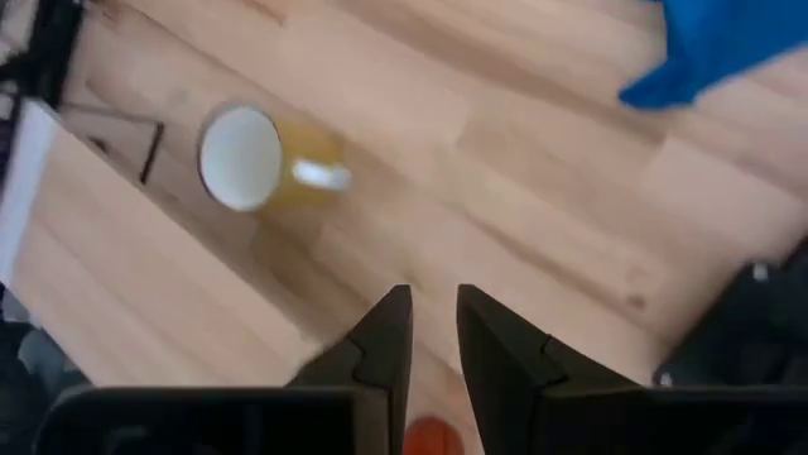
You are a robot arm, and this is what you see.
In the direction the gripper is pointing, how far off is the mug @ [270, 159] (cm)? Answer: The mug @ [270, 159] is 23.5 cm ahead.
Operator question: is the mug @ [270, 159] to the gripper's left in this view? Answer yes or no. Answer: yes
